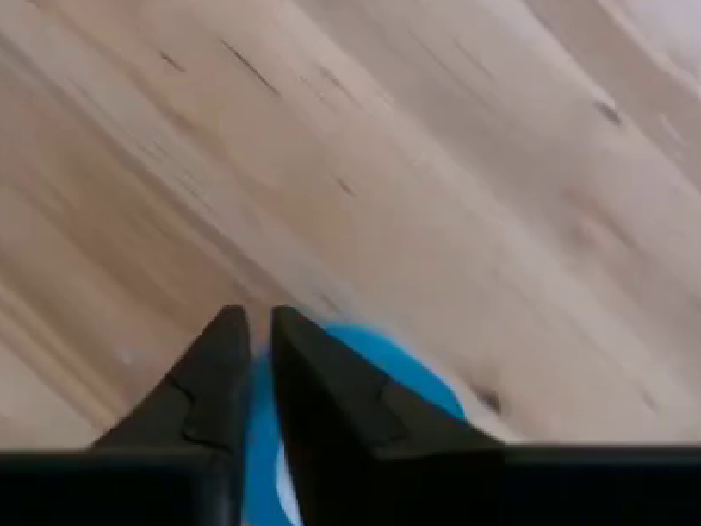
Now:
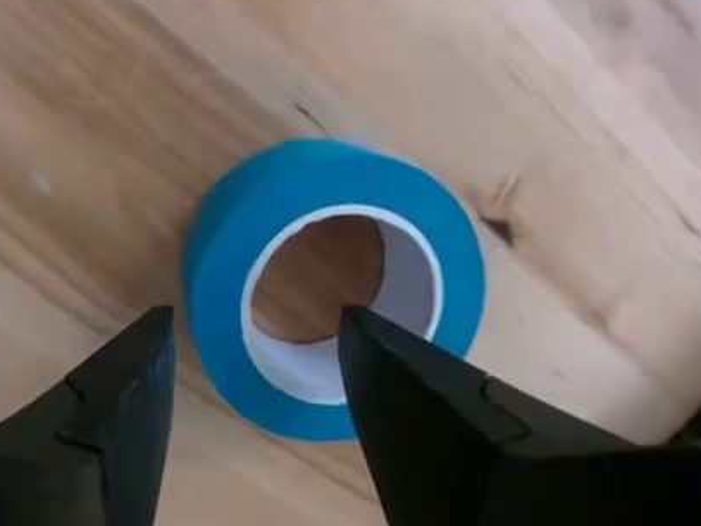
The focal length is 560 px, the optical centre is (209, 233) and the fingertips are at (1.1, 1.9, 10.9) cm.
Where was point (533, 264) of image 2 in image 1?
[518, 429]
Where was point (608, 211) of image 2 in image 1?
[580, 388]
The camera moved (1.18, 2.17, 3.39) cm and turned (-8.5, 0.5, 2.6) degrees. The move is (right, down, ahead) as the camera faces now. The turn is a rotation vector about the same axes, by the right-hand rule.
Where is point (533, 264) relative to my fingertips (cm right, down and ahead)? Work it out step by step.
Match in image 1: (518, 429)
Lens distortion: small
With the camera's turn undone = (518, 429) rotated by (8.5, -0.5, -2.6) degrees = (507, 326)
Parallax in y = 326 − 264 = 62 px
Pixels from centre = 326 − 233 = 93 px
Depth = (focal length × move down − pixels from centre × move ahead) / parallax = (560 × 2.17 − 93 × 3.39) / 62 = (1215.2 − 315.27) / 62 = 899.93 / 62 = 14.5 cm
Right of the camera = (x − centre x) × depth / focal length = (533 − 209) × 14.5 / 560 = 8.4 cm
Down from the camera = (y − centre y) × depth / focal length = (264 − 233) × 14.5 / 560 = 0.8 cm
Offset = (right, down, depth) − fingertips = (8.4, 0.8, 14.5) − (1.1, 1.9, 10.9) = (7.3, -1.1, 3.6) cm
Would the fingertips close on that exact spot? no
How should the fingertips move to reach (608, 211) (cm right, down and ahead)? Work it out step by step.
Match in image 1: (580, 388)
Lens distortion: small
With the camera's turn undone = (580, 388) rotated by (8.5, -0.5, -2.6) degrees = (568, 285)
Parallax in y = 285 − 211 = 74 px
Pixels from centre = 285 − 233 = 52 px
Depth = (focal length × move down − pixels from centre × move ahead) / parallax = (560 × 2.17 − 52 × 3.39) / 74 = (1215.2 − 176.28) / 74 = 1038.92 / 74 = 14.0 cm
Right of the camera ≈ 10.1 cm
Down from the camera ≈ -0.6 cm
Offset = (right, down, depth) − fingertips = (10.1, -0.6, 14.0) − (1.1, 1.9, 10.9) = (9.0, -2.5, 3.1) cm
Would the fingertips close on that exact spot? no
